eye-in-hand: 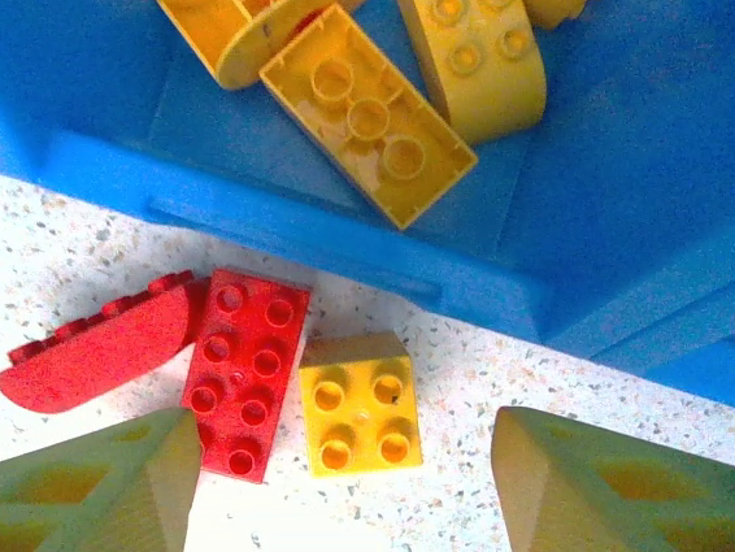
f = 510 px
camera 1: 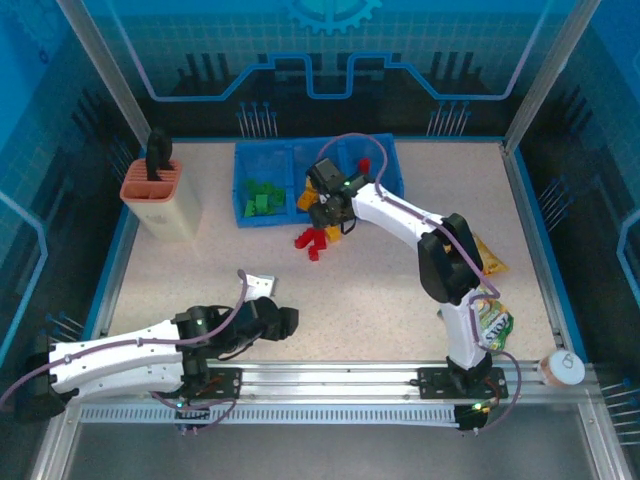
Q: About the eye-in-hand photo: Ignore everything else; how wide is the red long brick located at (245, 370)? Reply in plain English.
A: 31 mm
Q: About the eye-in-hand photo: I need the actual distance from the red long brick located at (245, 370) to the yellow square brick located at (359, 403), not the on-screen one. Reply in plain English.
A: Looks like 40 mm.
